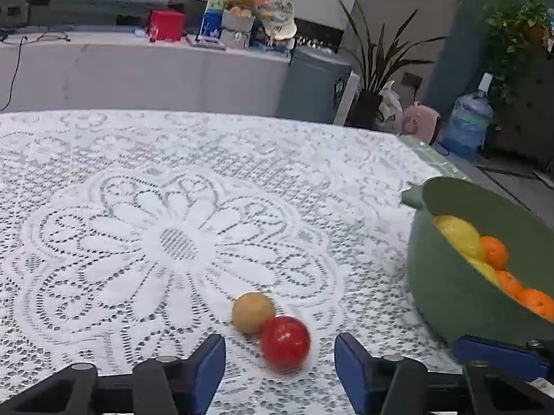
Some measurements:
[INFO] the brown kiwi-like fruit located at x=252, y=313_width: 2.8 centimetres
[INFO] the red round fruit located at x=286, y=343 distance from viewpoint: 21.7 centimetres
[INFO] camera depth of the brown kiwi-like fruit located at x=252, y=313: 22.9 centimetres
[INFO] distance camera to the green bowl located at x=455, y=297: 23.7 centimetres
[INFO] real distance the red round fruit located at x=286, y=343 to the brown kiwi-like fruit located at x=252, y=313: 2.8 centimetres
